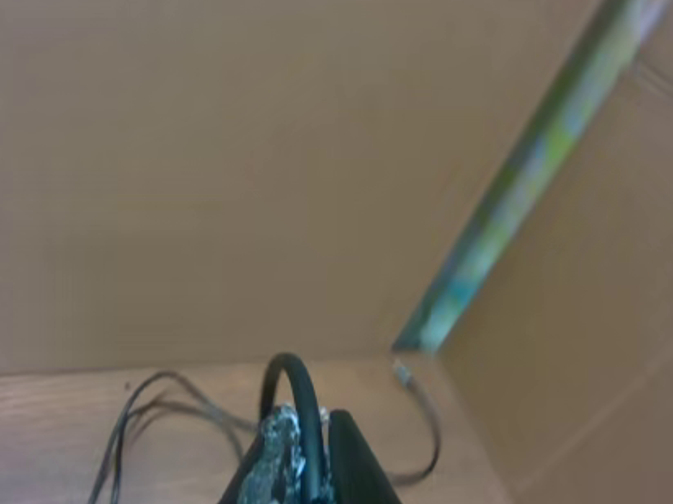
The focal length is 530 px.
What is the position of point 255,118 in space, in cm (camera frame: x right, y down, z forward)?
(-6.8, -11.3, 44.2)

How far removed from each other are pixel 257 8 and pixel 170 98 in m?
0.096

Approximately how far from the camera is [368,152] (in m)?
0.499

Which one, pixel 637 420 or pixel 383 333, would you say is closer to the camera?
pixel 637 420

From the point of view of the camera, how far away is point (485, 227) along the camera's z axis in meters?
0.633

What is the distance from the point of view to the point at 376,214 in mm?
555

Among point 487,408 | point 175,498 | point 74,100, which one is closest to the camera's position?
point 74,100

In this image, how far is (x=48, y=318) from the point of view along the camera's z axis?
0.514m

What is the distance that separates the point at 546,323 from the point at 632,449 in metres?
0.149

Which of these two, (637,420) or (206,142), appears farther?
(637,420)

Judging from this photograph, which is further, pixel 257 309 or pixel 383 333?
pixel 383 333

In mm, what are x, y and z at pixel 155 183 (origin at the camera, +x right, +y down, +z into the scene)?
(-156, -60, 454)

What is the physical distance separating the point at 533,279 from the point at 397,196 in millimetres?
200

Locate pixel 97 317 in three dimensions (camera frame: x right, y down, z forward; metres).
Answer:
(-0.243, 0.066, 0.532)

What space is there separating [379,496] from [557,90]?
549mm

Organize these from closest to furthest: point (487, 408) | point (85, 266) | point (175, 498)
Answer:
point (85, 266) → point (175, 498) → point (487, 408)

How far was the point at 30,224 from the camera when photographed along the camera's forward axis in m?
0.444

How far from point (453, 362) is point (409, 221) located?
26.4 cm

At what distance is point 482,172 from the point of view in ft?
1.833

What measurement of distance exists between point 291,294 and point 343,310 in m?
0.079

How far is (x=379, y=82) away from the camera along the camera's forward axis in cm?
45.2

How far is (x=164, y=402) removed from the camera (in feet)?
1.954

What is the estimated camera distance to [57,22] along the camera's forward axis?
13.84 inches
